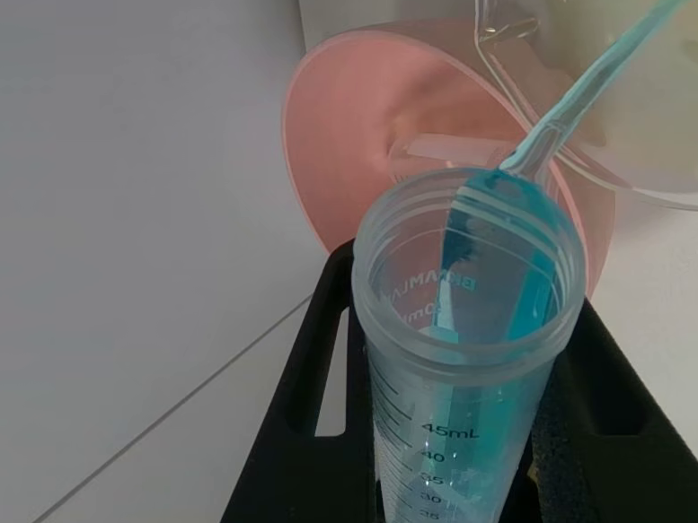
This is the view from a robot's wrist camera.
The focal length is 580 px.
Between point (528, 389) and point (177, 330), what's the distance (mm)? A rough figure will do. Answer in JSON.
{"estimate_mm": 302}
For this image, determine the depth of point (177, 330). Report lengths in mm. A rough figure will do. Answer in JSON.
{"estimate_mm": 360}
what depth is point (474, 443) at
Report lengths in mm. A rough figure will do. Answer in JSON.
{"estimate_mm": 98}
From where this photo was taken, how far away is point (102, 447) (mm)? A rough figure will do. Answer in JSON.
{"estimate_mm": 355}
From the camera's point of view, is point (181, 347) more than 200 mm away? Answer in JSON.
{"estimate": true}
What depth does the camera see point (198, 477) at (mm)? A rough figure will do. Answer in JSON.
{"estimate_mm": 441}
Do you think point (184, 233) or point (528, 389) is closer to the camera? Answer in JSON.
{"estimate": "point (528, 389)"}
